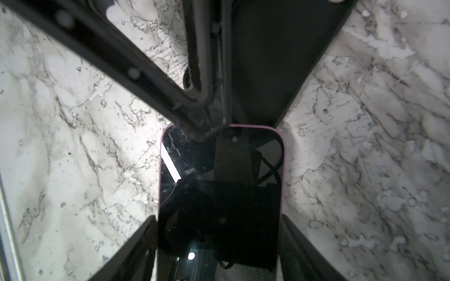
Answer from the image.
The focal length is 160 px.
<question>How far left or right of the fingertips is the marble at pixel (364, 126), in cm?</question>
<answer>right 9.8 cm</answer>
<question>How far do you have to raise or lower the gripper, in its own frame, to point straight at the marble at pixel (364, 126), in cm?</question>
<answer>up 4.6 cm</answer>
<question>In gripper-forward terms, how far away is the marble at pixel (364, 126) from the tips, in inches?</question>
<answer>1.3 in</answer>
